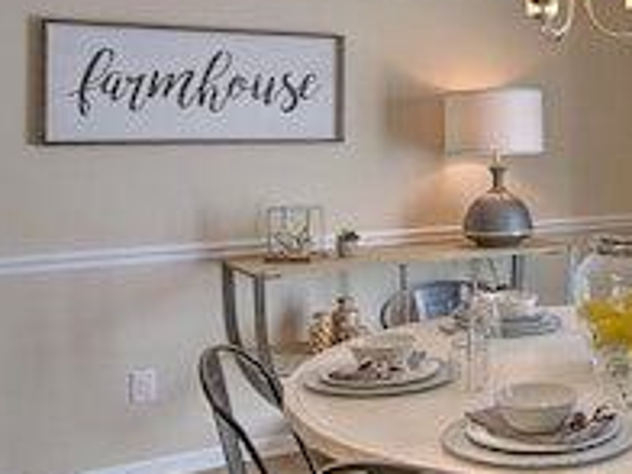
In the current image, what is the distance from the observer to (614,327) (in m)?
2.04

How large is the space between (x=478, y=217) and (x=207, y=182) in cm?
110

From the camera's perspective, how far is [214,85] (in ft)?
13.7

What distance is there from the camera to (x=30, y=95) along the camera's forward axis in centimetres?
401

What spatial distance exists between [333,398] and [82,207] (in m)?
2.12

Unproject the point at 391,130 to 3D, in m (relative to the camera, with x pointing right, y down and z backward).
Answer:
(0.34, -0.48, -4.46)

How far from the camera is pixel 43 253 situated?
4083mm

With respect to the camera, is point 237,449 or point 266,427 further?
point 266,427

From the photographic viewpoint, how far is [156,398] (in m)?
4.29

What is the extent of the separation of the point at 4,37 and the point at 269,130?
100 cm

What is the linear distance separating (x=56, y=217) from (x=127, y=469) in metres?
1.01

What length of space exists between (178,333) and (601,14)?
2.51 m

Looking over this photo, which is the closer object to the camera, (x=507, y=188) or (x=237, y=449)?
(x=237, y=449)

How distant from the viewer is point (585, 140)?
4.82 m

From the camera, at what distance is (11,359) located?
409 cm

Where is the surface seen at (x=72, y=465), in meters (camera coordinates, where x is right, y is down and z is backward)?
(-0.84, 0.83, -4.20)

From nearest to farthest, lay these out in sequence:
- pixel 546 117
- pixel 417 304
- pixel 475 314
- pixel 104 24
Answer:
1. pixel 475 314
2. pixel 417 304
3. pixel 104 24
4. pixel 546 117

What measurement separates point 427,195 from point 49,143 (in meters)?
1.54

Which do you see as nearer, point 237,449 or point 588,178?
point 237,449

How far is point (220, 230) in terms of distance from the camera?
4.28 meters

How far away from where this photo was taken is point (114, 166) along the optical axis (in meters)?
4.13

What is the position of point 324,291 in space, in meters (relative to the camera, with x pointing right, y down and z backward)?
(0.06, 0.22, -4.41)

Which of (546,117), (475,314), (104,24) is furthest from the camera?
(546,117)
